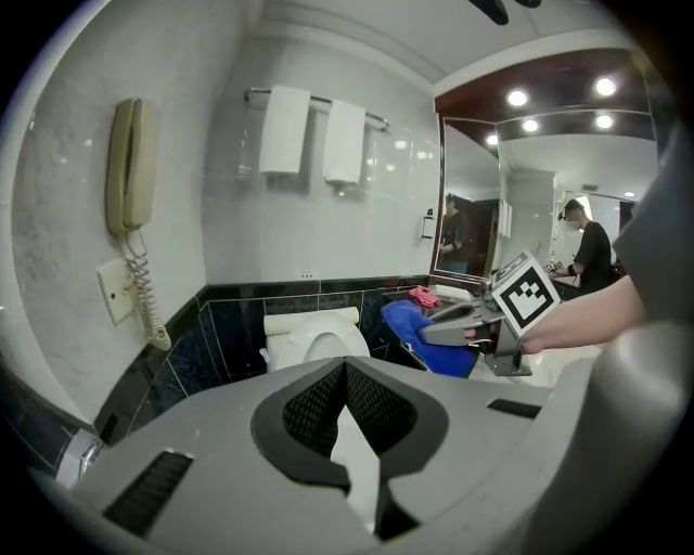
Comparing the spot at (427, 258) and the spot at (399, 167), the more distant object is the spot at (427, 258).
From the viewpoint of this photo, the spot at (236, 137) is 42.4 cm away.
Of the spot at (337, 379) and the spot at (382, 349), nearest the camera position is the spot at (337, 379).
